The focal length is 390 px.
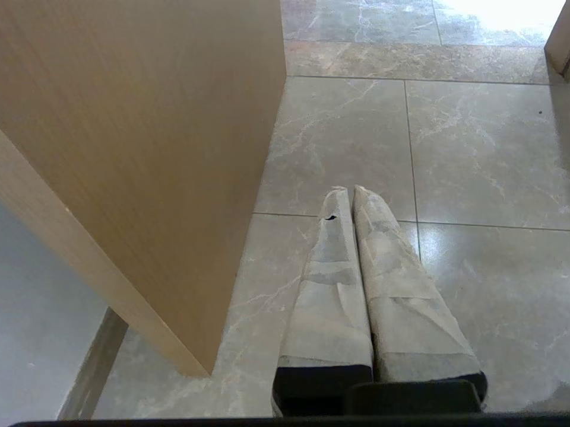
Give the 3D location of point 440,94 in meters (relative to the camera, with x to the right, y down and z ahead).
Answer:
(0.506, -0.386, 1.224)

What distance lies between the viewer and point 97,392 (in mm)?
717

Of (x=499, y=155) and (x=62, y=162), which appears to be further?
(x=499, y=155)

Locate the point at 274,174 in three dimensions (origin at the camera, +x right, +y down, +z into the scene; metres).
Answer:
(-0.026, -0.103, 1.049)

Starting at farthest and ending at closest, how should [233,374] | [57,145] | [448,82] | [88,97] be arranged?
[448,82] → [233,374] → [88,97] → [57,145]

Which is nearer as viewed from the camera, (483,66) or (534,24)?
(483,66)

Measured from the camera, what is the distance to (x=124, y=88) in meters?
0.413

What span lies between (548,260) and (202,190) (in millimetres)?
753

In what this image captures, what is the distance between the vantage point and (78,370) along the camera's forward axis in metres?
0.693

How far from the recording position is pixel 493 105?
45.99 inches

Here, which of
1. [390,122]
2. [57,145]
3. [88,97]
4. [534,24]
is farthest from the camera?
[534,24]

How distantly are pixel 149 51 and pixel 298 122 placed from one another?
0.761 meters

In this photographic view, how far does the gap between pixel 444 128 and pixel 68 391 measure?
1.094 m

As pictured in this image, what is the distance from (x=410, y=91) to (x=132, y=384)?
3.676 ft

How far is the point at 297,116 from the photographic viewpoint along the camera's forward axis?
3.940 ft

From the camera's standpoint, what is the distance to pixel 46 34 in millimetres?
311

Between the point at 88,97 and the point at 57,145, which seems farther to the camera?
the point at 88,97

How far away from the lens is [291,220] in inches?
37.22

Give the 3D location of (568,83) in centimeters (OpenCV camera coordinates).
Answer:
(94.1, -43.4, 121.4)

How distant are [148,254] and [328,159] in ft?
2.258

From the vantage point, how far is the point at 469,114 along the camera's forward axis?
1.148m

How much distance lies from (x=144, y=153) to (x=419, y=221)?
668 mm

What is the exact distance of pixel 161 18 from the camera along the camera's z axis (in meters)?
0.478
